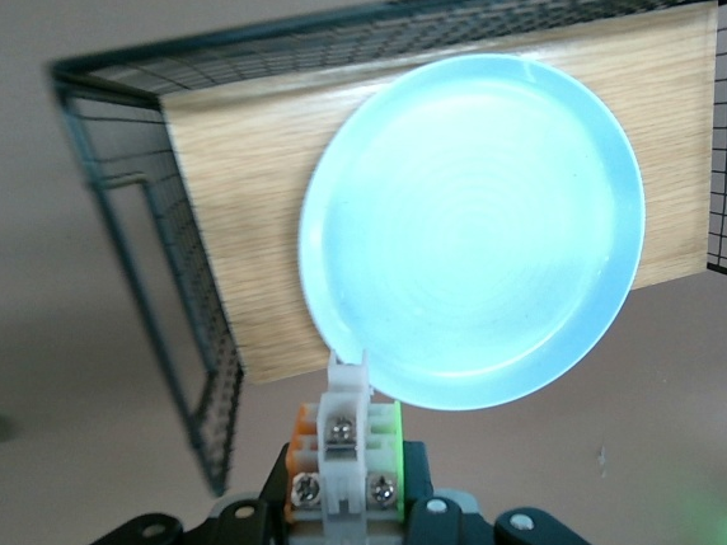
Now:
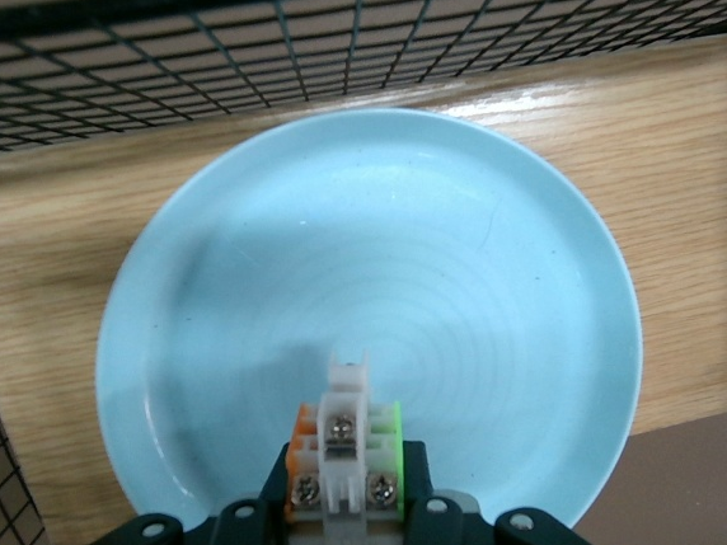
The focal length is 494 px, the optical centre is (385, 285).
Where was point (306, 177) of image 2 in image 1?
[428, 102]
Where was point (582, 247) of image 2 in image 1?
[606, 152]
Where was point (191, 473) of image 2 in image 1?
[343, 312]
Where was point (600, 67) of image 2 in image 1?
[622, 26]
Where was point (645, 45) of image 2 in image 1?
[652, 9]
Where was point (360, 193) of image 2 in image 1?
[461, 114]
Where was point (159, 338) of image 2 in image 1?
[327, 215]
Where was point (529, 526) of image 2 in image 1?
on the gripper
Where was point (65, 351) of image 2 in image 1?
[259, 227]
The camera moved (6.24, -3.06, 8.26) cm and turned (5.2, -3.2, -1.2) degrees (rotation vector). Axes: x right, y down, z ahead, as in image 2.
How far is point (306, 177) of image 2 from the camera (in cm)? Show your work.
Same point in image 1: (428, 102)
Lens distortion: small
Without the rotation = (428, 102) rotated by (-5.2, 3.2, 1.2) degrees = (458, 152)
Disparity in x = 458 - 306 = 152 px
Pixels from centre = 458 - 385 = 73 px
Depth = (focal length * move right - pixels from centre * move ahead) / disparity = (494 * 6.24 - 73 * 8.26) / 152 = (3082.56 - 602.98) / 152 = 2479.58 / 152 = 16.3 cm
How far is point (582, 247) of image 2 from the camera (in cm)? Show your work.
Same point in image 1: (606, 152)
Lens distortion: small
Without the rotation = (606, 152) rotated by (-5.2, 3.2, 1.2) degrees = (638, 201)
Disparity in x = 638 - 582 = 56 px
Pixels from centre = 638 - 385 = 253 px
Depth = (focal length * move right - pixels from centre * move ahead) / disparity = (494 * 6.24 - 253 * 8.26) / 56 = (3082.56 - 2089.78) / 56 = 992.78 / 56 = 17.7 cm
